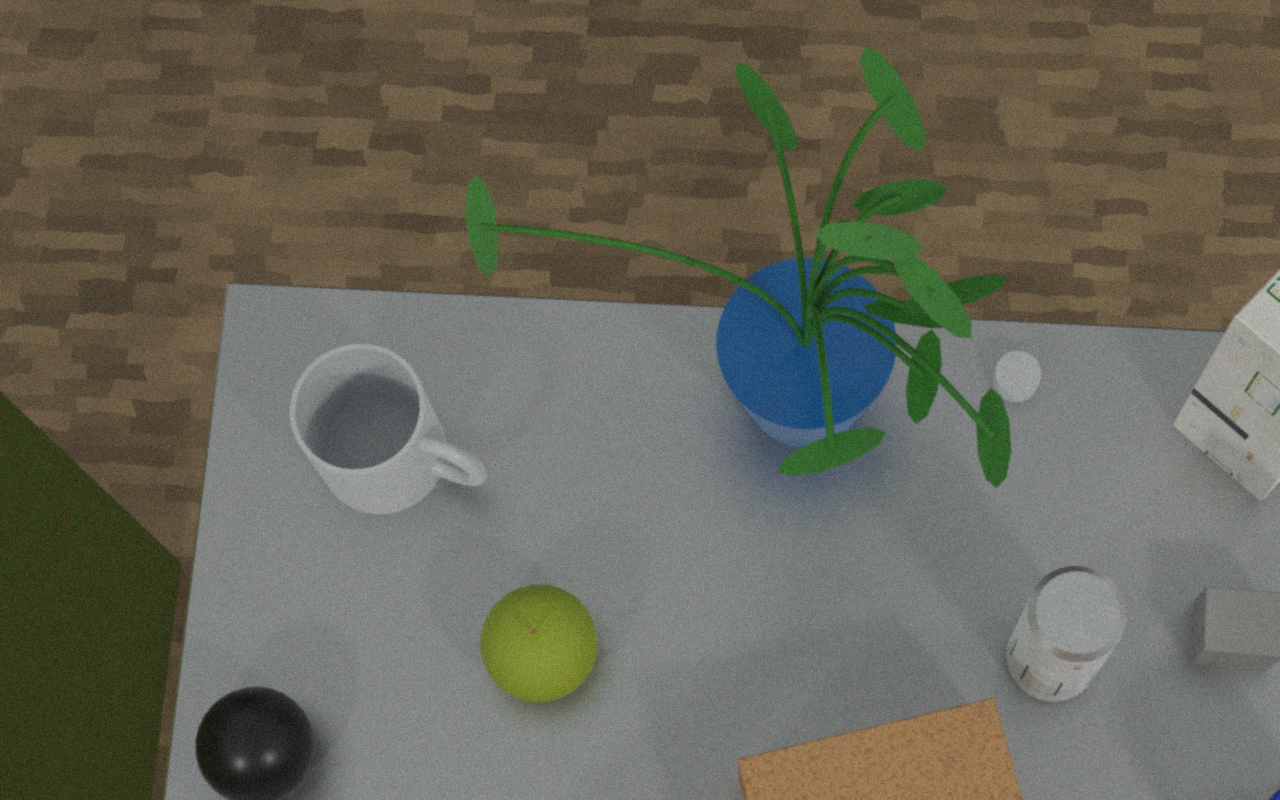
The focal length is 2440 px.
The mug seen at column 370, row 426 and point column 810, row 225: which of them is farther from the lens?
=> Point column 810, row 225.
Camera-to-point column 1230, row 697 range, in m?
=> About 1.43 meters.
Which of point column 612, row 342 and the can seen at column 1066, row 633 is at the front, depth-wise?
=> The can seen at column 1066, row 633.
